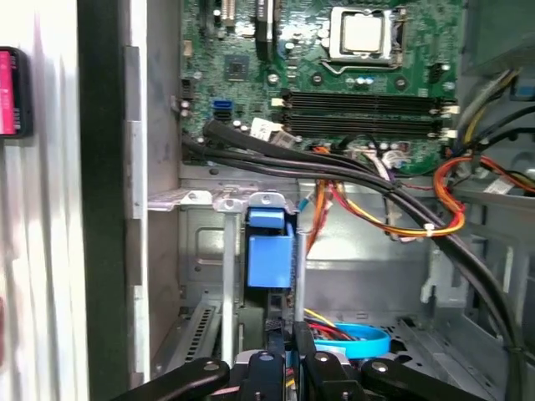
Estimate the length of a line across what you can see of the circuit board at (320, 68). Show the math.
Actual span ≈ 24.6 cm
Opposite edges: (181, 68), (456, 68)
Apparent span = 456 - 181 = 275 px
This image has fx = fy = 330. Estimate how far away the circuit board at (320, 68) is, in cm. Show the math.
Distance = focal length * actual span / apparent span = 330 * 24.6 / 275 = 29.5 cm
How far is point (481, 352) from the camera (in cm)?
25.4
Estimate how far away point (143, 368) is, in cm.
16.1
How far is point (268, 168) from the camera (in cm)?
23.1
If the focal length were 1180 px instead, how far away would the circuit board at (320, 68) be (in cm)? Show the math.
Distance = focal length * actual span / apparent span = 1180 * 24.6 / 275 = 105.6 cm
